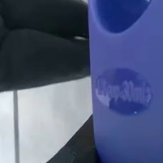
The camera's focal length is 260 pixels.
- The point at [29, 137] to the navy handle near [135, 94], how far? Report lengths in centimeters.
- Measured point to point, the point at [29, 137] and the navy handle near [135, 94] are 214.3cm apart.
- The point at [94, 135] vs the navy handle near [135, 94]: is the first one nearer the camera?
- No
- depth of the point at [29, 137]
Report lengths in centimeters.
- The z-distance from the camera to the point at [29, 137] is 211.5cm.
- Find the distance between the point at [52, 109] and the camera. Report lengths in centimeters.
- The z-distance from the camera to the point at [52, 109] is 190.5cm.
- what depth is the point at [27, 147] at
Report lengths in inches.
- The range from the camera to the point at [27, 147] is 84.1in.
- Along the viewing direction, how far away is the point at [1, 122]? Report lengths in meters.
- From the lens, the point at [1, 122] is about 2.443m away.
